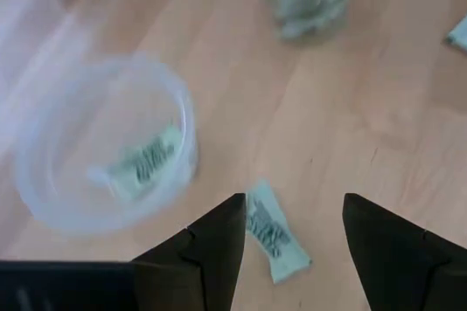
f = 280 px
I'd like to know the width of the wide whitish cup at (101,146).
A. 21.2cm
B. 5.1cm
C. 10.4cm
C.
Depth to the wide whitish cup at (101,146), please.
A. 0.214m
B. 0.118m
A.
